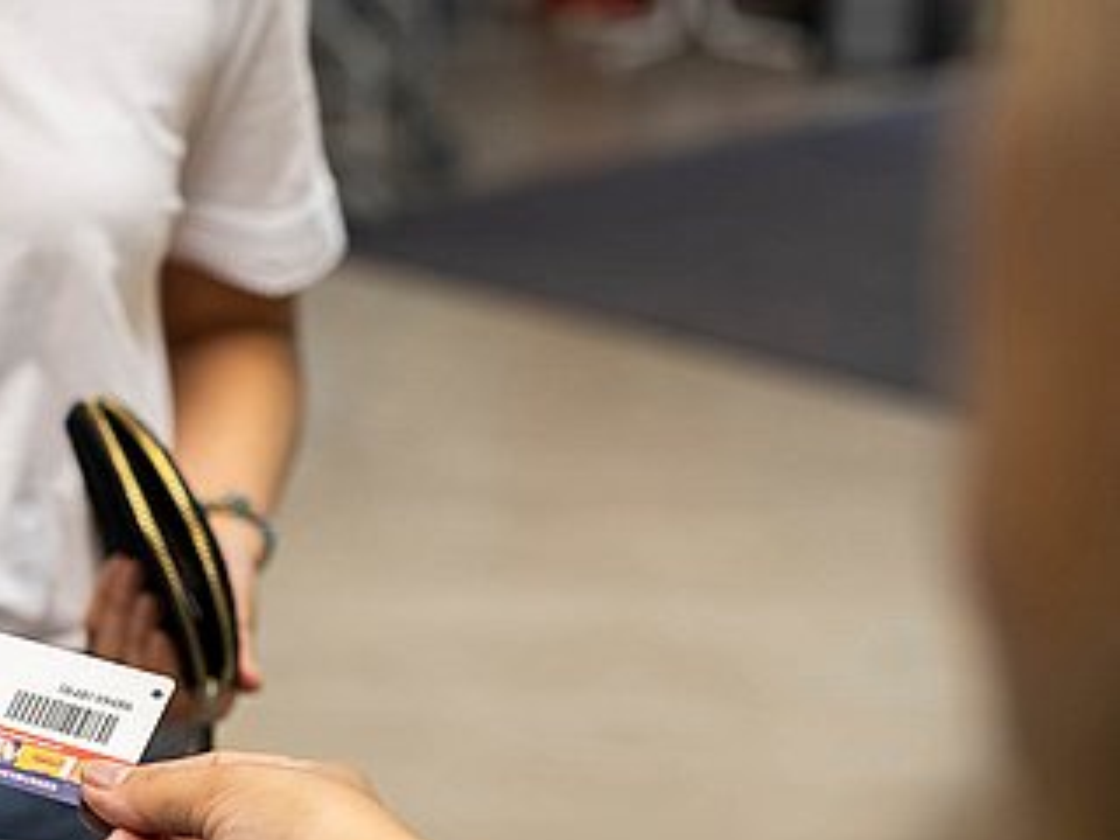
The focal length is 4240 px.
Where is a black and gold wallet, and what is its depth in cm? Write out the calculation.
Pixel: (159, 537)
Edge pixels: (92, 400), (232, 687)
Apparent size = √((232 − 92)² + (687 − 400)²) = 319 px
Physical size ≈ 11.2 cm
Distance = focal length × physical size / apparent size = 4240 × 11.2 / 319 = 148.9 cm
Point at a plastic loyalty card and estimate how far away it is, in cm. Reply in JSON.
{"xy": [8, 708], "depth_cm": 133.6}
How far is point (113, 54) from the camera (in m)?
1.559
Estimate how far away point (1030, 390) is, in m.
0.905
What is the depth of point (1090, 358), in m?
0.902
